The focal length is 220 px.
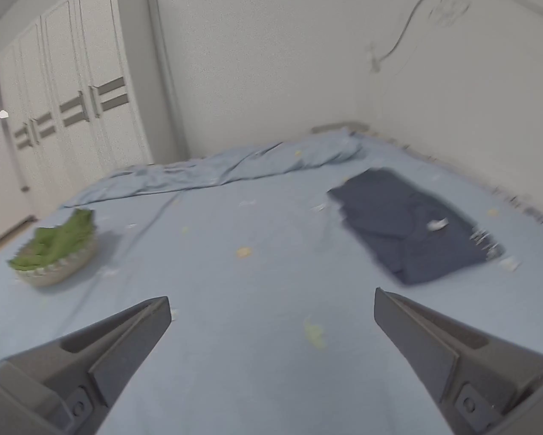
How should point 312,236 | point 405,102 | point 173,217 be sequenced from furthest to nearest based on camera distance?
point 405,102
point 173,217
point 312,236

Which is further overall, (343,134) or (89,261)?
(343,134)

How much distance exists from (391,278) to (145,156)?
1597 mm

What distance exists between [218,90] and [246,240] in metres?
1.612

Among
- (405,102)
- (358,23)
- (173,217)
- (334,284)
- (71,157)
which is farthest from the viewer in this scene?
(71,157)

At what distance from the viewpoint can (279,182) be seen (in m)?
0.795

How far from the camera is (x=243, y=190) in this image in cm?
78.3

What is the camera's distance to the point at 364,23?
0.995m

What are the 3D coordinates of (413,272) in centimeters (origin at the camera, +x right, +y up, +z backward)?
(22.9, -9.3, -32.0)

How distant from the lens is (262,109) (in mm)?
1709

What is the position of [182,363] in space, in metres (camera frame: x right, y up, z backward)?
(-0.118, -0.201, -0.263)

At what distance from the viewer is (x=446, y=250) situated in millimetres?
333

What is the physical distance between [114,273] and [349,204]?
602 mm

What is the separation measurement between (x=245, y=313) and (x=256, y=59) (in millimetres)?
1836

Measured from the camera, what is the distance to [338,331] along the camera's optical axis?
0.928 ft

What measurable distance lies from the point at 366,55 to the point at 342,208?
3.972 feet

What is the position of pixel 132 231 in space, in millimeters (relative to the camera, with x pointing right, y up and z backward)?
(-433, -51, -621)

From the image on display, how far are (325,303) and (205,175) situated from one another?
29.64 inches

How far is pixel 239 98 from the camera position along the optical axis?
166.0 centimetres

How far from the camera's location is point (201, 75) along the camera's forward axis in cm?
155.3

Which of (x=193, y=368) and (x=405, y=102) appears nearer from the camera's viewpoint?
(x=193, y=368)

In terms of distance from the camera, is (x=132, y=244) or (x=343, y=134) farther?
(x=343, y=134)

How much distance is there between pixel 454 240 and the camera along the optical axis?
0.346 meters
